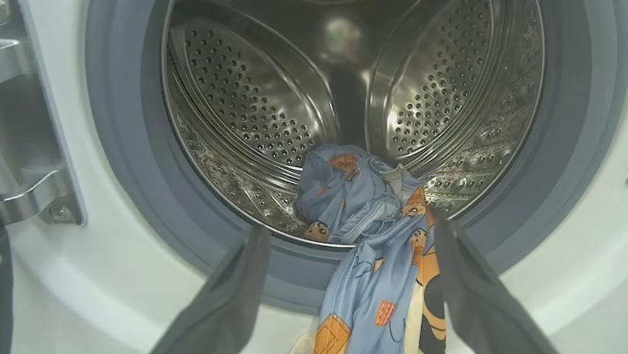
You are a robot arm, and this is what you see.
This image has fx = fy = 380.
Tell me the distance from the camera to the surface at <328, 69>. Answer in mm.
583 millimeters
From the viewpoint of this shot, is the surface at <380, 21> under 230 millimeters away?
No
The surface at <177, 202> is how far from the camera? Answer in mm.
276 millimeters
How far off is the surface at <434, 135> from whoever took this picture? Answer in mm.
624 millimeters
